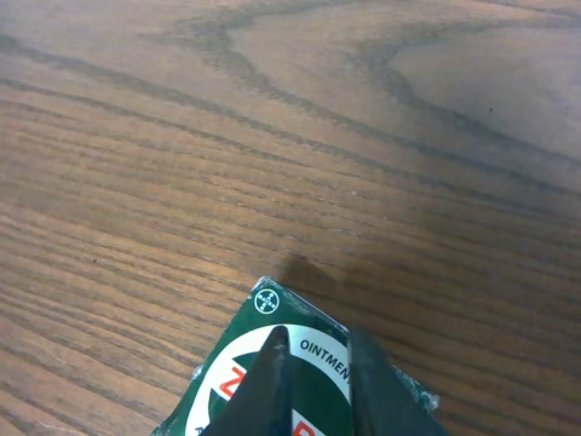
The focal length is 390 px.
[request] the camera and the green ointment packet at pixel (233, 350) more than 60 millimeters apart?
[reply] Yes.
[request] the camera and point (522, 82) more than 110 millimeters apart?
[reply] Yes.
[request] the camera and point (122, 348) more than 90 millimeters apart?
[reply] Yes.
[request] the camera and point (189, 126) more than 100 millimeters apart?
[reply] Yes.
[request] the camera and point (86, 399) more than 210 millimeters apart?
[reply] No.
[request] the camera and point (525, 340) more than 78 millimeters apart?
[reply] Yes.
